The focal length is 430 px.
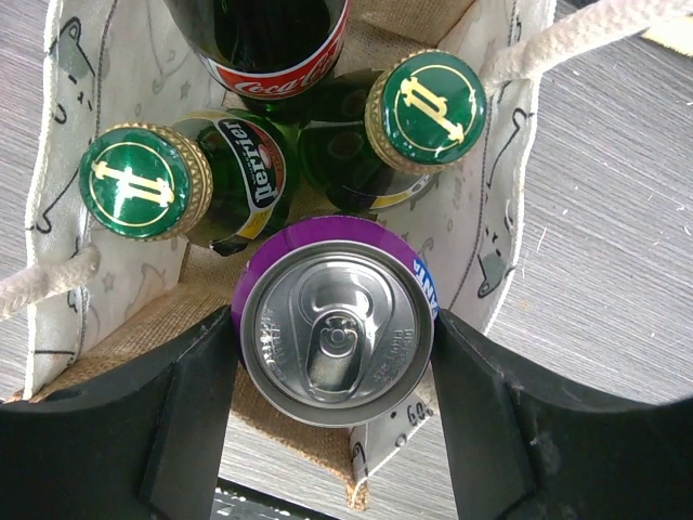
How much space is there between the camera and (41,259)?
0.132m

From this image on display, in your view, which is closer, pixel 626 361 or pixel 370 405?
pixel 370 405

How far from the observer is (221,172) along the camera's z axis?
0.136 m

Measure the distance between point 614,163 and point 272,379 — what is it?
28.9 cm

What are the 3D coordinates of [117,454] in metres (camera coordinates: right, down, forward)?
(-0.035, 0.030, 0.066)

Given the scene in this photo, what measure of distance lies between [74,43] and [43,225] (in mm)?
55

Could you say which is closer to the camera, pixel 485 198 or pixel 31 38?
pixel 485 198

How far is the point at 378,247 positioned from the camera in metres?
0.116

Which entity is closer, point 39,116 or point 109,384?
point 109,384

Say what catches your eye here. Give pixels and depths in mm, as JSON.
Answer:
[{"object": "purple can", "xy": [337, 335], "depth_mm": 118}, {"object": "cola bottle", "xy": [265, 44], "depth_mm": 114}]

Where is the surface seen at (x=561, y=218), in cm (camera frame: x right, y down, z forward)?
(15.5, -3.3, 29.8)

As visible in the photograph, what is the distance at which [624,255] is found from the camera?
0.307 meters

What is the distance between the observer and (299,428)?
0.513ft

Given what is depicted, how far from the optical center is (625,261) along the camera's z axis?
0.308 m

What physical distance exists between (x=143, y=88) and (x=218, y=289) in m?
0.141

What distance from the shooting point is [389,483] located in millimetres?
336

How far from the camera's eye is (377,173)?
0.150 metres

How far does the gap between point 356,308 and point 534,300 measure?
0.236 meters
